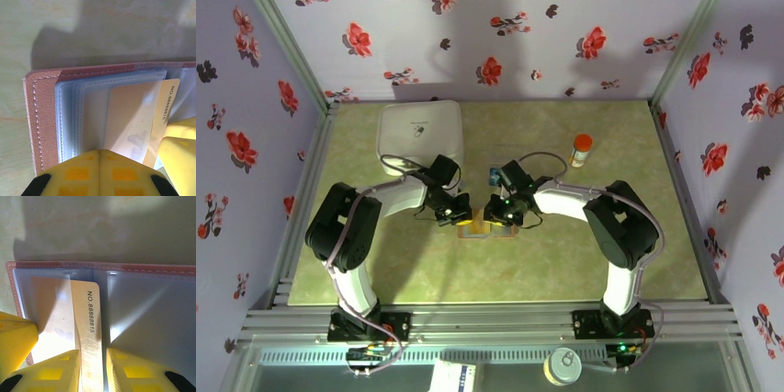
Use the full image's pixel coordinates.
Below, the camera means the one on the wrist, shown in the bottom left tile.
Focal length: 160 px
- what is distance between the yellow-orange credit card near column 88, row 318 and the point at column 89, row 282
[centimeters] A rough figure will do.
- 2 cm
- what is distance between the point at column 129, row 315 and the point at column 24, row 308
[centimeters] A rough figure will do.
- 9 cm
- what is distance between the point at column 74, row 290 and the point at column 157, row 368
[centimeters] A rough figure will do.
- 5 cm
